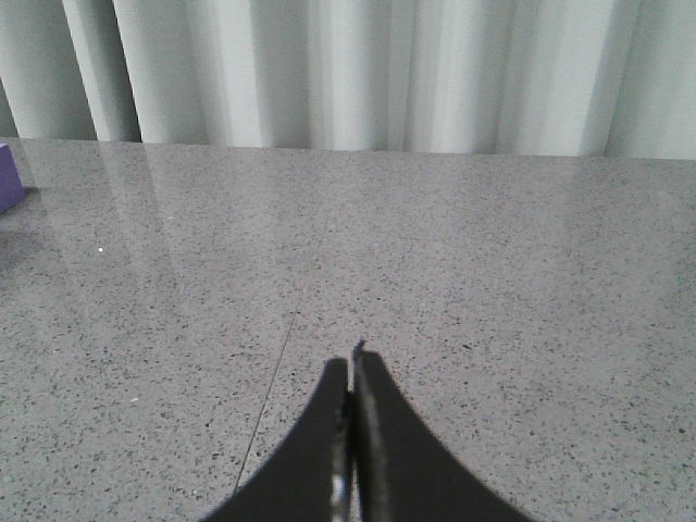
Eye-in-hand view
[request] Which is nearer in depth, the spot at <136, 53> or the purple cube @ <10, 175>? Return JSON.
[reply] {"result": "purple cube @ <10, 175>"}
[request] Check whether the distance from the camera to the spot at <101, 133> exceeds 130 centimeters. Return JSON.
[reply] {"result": false}
